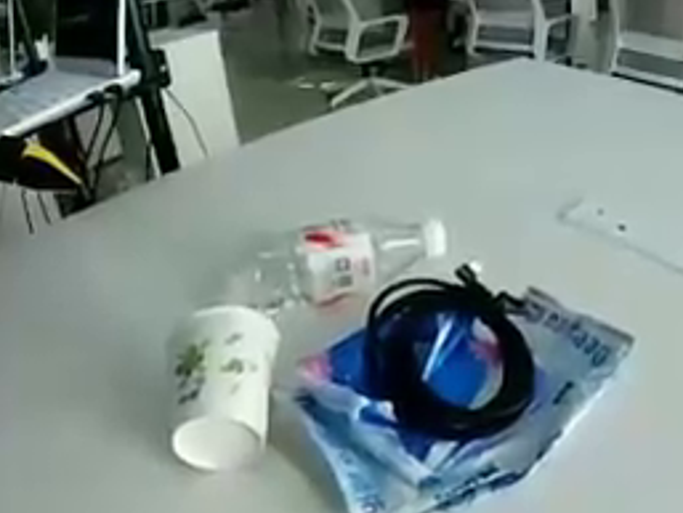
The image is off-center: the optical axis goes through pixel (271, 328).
[request] Write the position of the bottle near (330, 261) relative to the camera as x, y, z, in millimetres, using the axes x right, y down, z forward.
[reply] 23, -30, 412
[request] I need the 3D location of the cup in the camera's coordinate frame (x right, y down, z forward). What is it in millimetres?
[reply] -44, 25, 322
[request] Please provide the camera-relative position of the white power strip as an (x, y, z) triple in millimetres, using the convention x right, y down, z forward.
[reply] 345, -50, 436
